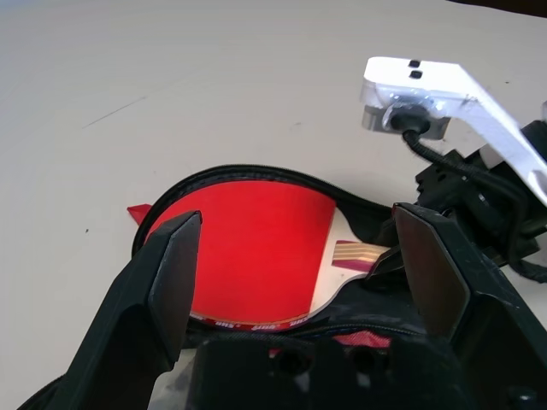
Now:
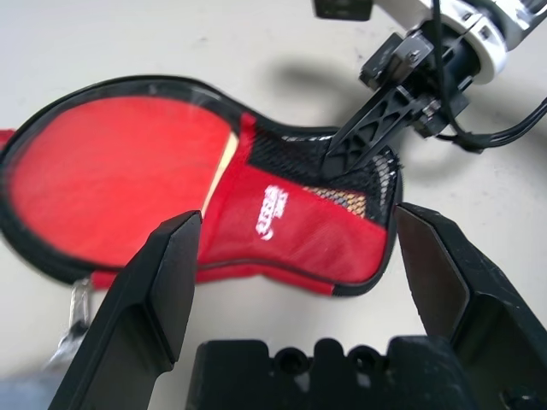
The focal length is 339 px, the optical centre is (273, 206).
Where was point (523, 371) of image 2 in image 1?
on the gripper
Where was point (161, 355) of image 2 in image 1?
on the gripper
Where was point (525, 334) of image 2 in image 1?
on the gripper
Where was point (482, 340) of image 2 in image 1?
on the gripper
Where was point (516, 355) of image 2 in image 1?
on the gripper
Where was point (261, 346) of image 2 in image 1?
on the gripper
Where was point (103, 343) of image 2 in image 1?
on the gripper
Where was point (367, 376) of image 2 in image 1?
on the gripper
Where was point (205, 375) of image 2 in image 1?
on the gripper
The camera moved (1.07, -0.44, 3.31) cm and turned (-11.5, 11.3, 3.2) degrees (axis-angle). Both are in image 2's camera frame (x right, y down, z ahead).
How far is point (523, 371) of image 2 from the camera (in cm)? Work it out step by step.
In image 1: it moves with the camera, so can't triangulate
Depth: about 6.7 cm
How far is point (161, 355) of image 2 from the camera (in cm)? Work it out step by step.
In image 1: it moves with the camera, so can't triangulate
Depth: about 8.9 cm
